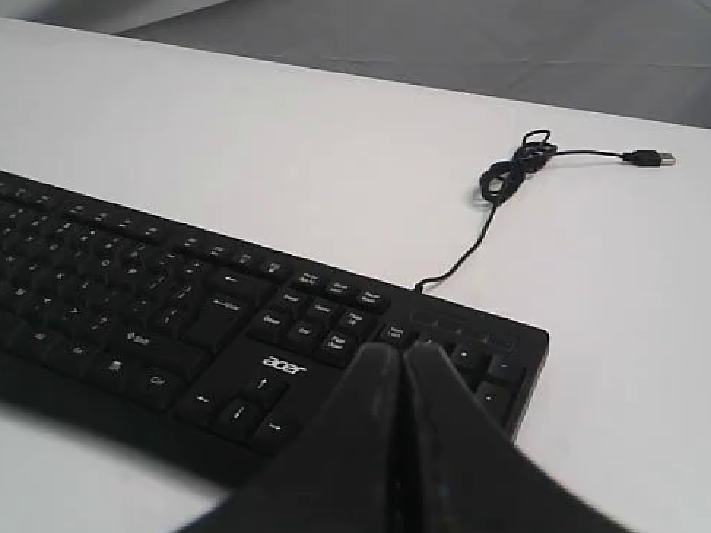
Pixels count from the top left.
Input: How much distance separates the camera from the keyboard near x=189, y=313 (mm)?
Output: Around 388 millimeters.
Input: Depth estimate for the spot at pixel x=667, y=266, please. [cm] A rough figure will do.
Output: 46 centimeters or so.
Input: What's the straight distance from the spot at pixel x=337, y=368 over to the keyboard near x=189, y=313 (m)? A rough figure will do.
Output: My estimate is 0.09 meters.
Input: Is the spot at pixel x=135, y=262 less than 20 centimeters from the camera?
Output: No.
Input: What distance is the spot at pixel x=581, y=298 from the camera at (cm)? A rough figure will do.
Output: Roughly 43 centimeters.
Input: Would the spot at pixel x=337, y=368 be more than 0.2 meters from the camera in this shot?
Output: Yes.
